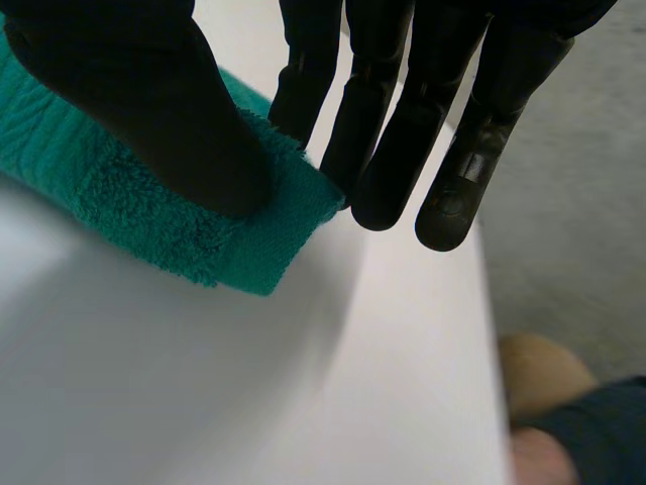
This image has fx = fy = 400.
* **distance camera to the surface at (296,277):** 0.208 m
